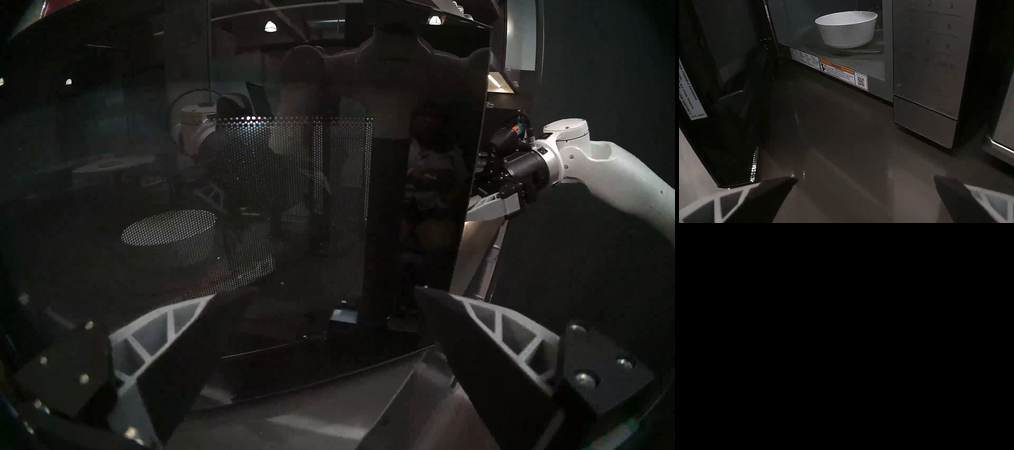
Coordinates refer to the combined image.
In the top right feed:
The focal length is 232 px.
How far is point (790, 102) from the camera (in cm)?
40.3
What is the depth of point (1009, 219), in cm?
7.0
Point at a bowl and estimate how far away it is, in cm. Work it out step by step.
Position in the image: (846, 28)
Edge pixels: (819, 32), (875, 27)
Size in pixels = sqrt((875 - 819)^2 + (32 - 27)^2) = 56 px
Physical size: about 10.1 cm
Distance = focal length * physical size / size in pixels = 232 * 10.1 / 56 = 41.8 cm
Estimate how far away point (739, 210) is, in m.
0.076
